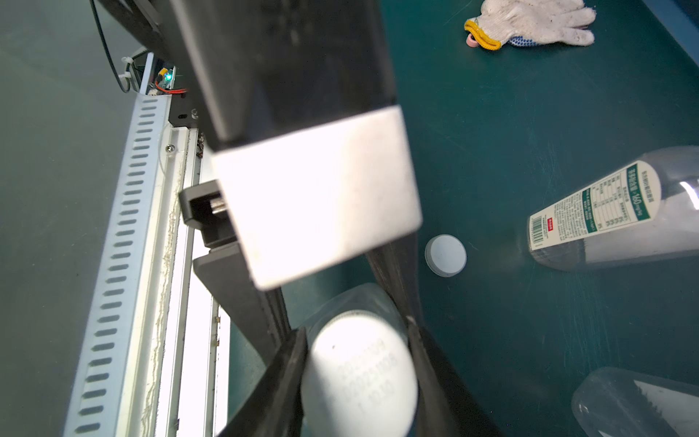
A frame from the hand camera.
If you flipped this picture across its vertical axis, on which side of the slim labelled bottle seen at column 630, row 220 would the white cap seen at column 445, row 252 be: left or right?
right
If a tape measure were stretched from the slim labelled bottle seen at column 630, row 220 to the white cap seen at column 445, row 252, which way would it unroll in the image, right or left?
left
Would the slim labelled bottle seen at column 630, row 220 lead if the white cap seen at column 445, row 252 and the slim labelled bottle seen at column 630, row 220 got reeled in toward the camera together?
yes
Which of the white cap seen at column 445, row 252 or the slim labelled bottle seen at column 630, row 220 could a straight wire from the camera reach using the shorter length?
the slim labelled bottle
